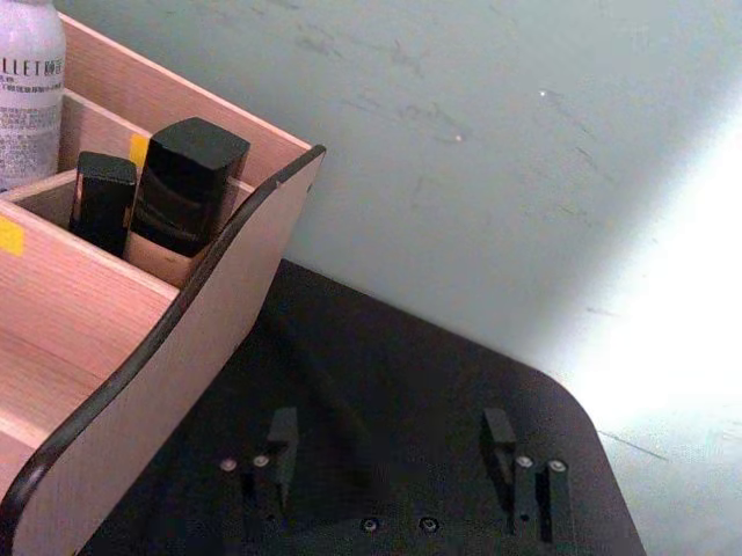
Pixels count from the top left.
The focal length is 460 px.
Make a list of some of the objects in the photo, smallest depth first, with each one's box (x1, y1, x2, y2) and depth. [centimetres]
- black capped foundation bottle: [124, 118, 249, 287], 15.8 cm
- wooden organizer shelf: [0, 16, 325, 556], 18.3 cm

